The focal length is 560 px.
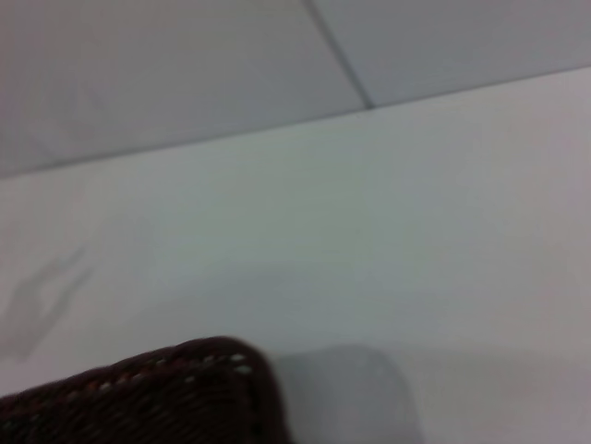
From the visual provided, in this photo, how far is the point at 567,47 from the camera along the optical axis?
35.0 centimetres

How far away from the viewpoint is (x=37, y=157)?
626mm

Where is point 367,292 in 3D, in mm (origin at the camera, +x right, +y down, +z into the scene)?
(40, 42, 337)

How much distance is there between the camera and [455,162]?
1.194ft

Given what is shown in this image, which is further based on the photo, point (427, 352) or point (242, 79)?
point (242, 79)

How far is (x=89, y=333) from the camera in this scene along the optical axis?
44.2 centimetres

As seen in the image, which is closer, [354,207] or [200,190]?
[354,207]

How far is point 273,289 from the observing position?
376 millimetres

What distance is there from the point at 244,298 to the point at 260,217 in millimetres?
69

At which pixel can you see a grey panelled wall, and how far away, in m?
(185, 66), 0.444 m

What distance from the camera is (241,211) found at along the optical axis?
439 mm

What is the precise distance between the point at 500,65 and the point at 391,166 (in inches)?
3.79

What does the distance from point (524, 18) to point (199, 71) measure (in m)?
0.240

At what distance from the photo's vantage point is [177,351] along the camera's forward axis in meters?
0.244

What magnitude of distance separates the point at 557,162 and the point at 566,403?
0.141 metres

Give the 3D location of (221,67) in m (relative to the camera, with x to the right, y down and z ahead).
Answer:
(-0.063, -0.121, 0.436)

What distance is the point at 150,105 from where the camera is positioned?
49.8 centimetres

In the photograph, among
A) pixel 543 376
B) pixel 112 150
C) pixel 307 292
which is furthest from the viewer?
pixel 112 150
